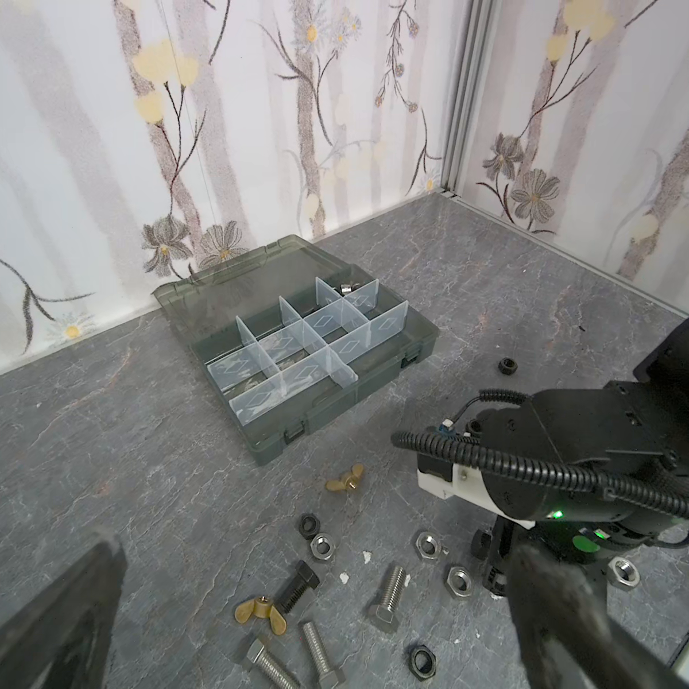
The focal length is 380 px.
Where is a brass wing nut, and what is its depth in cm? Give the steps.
Position in the image: (260, 606)
Edges: (239, 605), (285, 620)
Size in pixels = sqrt((285 - 239)**2 + (620 - 605)**2) = 48 px
Real size ~ 4.5 cm
Distance from the camera = focal length * real size / size in pixels = 380 * 4.5 / 48 = 35.6 cm
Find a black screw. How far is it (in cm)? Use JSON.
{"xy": [306, 580], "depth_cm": 36.2}
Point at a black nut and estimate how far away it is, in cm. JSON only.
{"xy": [310, 525], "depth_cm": 41.3}
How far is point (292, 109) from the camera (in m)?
0.675
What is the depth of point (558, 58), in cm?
68.9
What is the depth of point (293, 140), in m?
0.705
